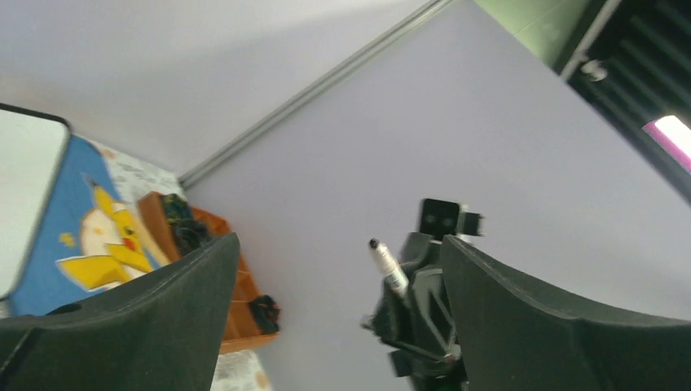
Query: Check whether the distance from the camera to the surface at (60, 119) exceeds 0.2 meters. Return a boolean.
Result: True
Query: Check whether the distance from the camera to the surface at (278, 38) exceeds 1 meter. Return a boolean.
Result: False
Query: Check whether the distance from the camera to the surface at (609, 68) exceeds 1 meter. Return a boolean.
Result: True
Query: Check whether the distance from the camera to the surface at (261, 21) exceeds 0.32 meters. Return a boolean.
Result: True
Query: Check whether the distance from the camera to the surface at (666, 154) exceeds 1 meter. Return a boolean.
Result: True
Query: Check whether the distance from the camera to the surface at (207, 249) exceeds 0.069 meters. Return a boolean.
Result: True
